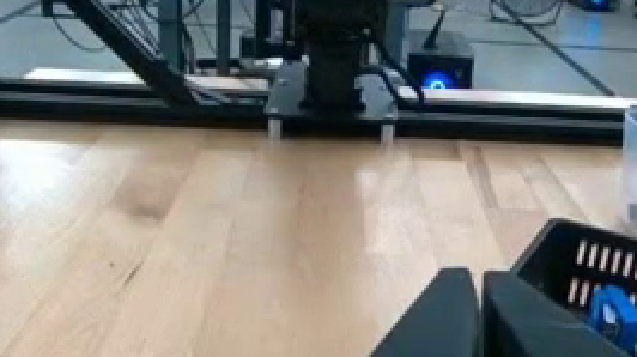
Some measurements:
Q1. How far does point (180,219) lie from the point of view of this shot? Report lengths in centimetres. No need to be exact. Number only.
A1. 57

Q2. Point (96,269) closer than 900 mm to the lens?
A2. Yes.

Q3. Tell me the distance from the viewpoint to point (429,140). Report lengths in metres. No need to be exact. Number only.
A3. 0.76

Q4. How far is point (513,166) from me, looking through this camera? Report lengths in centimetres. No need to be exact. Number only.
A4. 69

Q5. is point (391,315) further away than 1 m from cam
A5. No.

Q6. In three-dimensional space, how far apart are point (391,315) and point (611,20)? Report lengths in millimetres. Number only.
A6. 4360

